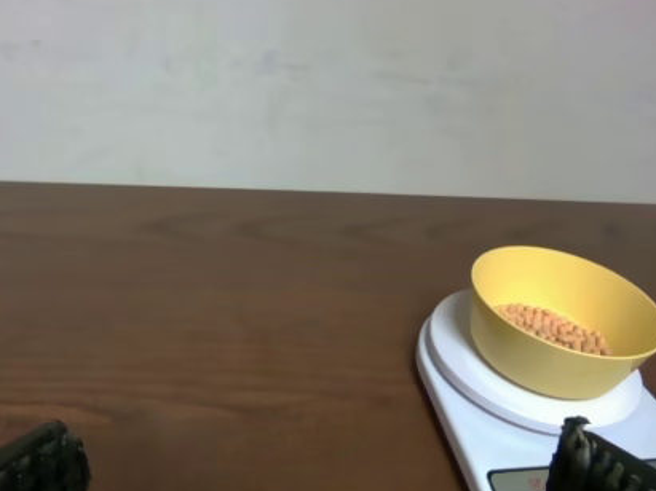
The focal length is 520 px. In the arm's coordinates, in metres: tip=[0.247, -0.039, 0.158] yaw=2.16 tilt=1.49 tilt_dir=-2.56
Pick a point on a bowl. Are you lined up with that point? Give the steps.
Bowl: pixel (592, 300)
Where the gripper would land, going straight down: below the picture
Offset right in the picture ≈ 0.203 m
Offset up in the picture ≈ 0.242 m
Picture right, in the arm's axes = (cos(yaw), sin(yaw)) = (cos(2.16), sin(2.16)) = (-0.556, 0.831)
Picture up, in the arm's axes = (-sin(yaw), cos(yaw)) = (-0.831, -0.556)
Move = offset right × picture right + offset up × picture up = 0.203 × (-0.556, 0.831) + 0.242 × (-0.831, -0.556) = (-0.314, 0.034) m
New position = tip + move = (0.247, -0.039) + (-0.314, 0.034) = (-0.067, -0.005) m
Length of the move = √((-0.314)² + 0.034²) = 0.316 m
Lined up (within 0.02 m)? 0.316 ≥ 0.02, so no
